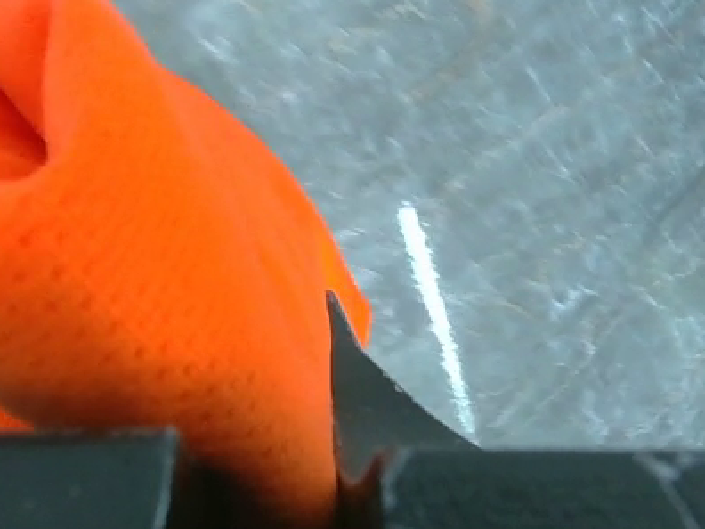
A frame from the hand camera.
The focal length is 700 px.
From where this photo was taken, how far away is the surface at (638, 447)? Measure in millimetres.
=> 402 mm
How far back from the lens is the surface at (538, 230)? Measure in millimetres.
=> 371 mm
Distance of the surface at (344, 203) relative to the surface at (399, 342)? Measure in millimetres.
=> 70 mm
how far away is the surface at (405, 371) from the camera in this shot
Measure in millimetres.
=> 332 mm
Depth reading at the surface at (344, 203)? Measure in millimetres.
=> 316 mm
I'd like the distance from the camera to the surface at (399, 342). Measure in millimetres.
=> 330 mm
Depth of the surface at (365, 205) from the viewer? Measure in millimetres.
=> 322 mm
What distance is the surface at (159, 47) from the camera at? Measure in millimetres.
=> 275 mm
